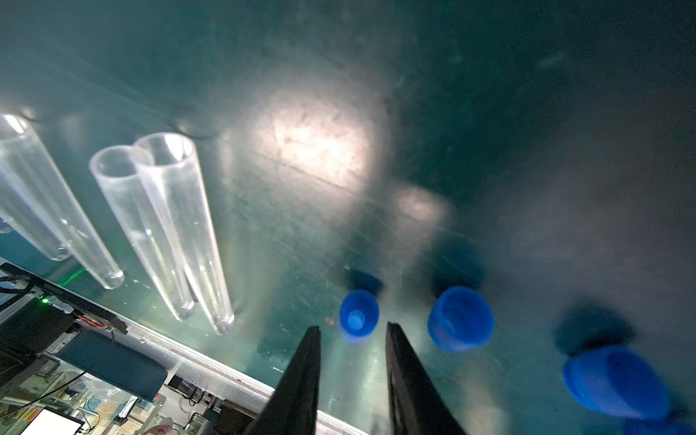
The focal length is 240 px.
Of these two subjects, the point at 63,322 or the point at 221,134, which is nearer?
the point at 221,134

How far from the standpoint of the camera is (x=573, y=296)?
0.219 feet

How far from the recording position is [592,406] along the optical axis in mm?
72

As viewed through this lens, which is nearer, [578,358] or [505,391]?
[578,358]

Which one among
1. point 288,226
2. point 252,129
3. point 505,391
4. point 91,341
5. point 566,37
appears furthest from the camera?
point 91,341

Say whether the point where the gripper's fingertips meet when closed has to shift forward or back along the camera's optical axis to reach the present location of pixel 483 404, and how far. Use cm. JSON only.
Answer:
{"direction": "forward", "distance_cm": 4.2}

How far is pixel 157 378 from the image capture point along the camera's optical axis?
1.949 ft

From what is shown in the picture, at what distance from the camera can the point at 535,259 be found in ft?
0.206

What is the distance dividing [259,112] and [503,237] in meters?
0.068

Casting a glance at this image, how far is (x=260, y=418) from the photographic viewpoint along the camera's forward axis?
6.4cm

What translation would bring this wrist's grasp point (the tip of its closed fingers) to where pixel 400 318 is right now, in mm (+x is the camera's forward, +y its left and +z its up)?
(10, -17, 5)

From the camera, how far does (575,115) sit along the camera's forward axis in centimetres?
4.2

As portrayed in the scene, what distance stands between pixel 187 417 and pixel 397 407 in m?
1.091

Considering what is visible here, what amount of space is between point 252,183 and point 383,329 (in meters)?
0.087

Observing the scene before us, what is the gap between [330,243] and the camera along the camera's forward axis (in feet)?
0.282

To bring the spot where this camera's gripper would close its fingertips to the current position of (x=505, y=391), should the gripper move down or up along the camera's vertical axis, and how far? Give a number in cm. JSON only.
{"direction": "down", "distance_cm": 3.3}

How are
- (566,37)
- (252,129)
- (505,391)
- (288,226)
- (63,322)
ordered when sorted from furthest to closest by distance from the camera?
(63,322)
(505,391)
(288,226)
(252,129)
(566,37)

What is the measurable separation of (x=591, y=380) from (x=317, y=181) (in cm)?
9.6

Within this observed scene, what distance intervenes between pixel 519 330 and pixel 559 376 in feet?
0.108

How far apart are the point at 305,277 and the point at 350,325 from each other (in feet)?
0.096

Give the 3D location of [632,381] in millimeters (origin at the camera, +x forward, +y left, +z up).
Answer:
(64, -75, -44)

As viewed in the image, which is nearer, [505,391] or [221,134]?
[221,134]

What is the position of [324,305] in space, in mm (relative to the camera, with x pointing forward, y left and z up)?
(120, 12, -47)

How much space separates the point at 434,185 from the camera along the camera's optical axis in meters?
0.058

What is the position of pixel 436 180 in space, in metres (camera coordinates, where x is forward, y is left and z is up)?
(0.057, -0.021, 0.005)

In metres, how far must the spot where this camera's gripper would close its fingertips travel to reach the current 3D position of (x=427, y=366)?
0.055

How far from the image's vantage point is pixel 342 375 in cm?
19.0
